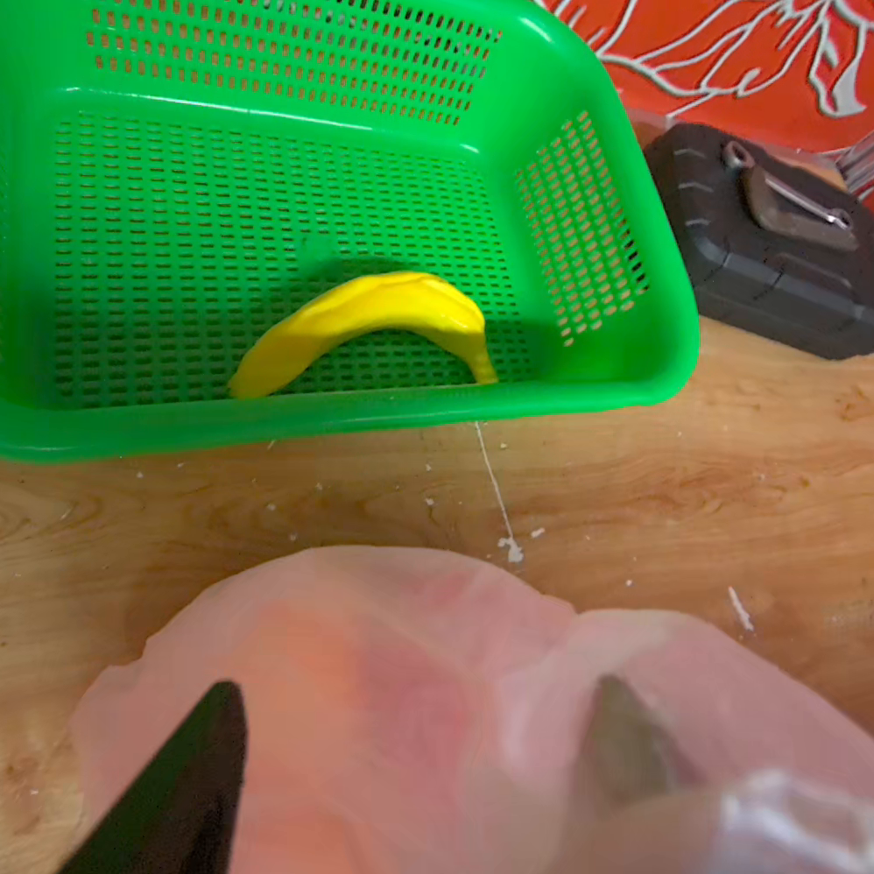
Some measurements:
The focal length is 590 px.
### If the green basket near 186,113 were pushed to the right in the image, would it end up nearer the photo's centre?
Yes.

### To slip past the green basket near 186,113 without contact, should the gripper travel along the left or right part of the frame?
Right.

